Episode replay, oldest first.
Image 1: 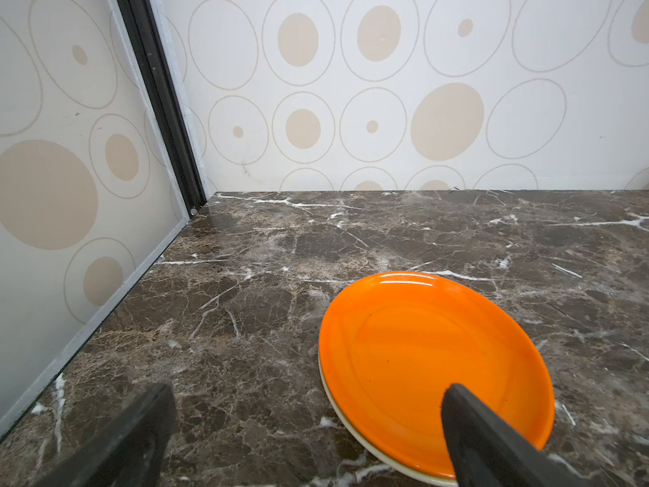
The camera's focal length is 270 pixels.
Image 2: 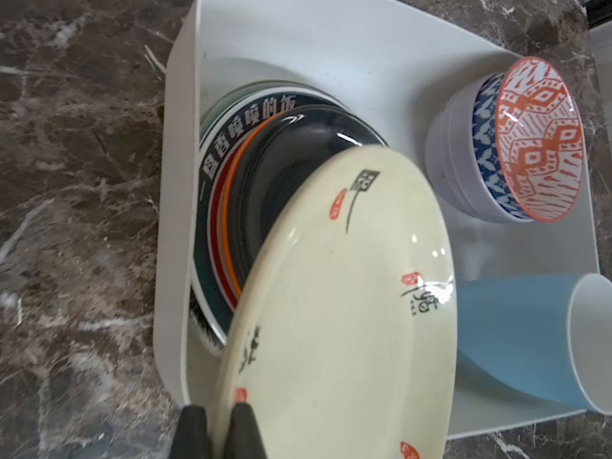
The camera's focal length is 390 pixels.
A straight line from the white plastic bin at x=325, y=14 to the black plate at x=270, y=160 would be 4 inches long.
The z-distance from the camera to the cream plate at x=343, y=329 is 6 inches.
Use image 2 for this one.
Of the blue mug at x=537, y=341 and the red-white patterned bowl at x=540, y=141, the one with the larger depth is the red-white patterned bowl.
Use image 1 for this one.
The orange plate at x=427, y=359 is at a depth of 8 inches.
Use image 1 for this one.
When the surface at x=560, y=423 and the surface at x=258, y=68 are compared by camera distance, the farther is the surface at x=258, y=68.
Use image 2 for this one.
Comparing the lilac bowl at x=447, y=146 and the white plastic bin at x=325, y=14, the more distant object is the lilac bowl.
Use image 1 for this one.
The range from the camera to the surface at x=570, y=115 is 17 inches.
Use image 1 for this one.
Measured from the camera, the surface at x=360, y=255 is 13 inches away.
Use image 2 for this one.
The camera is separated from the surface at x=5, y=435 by 7 inches.
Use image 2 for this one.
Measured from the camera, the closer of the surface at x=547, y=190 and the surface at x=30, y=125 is the surface at x=30, y=125.
